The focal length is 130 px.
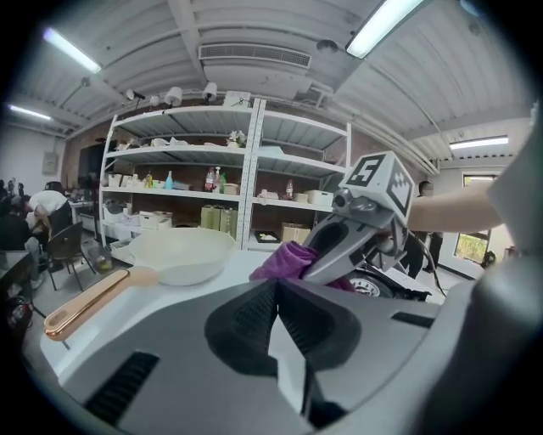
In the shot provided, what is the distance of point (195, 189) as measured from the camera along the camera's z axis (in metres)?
1.10

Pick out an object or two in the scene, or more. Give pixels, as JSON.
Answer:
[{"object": "ribbed white ceiling", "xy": [127, 48]}]

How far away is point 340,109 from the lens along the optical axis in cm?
148.6

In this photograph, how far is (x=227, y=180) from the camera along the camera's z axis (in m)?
1.66

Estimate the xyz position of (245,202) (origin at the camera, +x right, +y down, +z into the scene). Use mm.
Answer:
(-250, -129, 1115)

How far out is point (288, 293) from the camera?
0.09 meters

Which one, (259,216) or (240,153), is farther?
(259,216)

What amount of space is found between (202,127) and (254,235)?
1.51 meters

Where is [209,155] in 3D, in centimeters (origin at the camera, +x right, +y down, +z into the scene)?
(-64.8, -63.1, 115.0)

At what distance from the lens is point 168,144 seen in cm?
100.6

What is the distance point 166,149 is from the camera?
92.4 centimetres

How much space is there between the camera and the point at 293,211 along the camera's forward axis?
184.8 centimetres

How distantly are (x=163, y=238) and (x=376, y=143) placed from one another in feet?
10.78

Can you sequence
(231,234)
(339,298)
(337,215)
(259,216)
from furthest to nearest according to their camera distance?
(259,216), (231,234), (337,215), (339,298)

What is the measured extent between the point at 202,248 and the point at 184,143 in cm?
111.8

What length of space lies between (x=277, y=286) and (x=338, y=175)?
5.088ft

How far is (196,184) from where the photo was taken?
109.1 centimetres

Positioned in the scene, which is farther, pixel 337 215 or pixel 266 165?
pixel 266 165
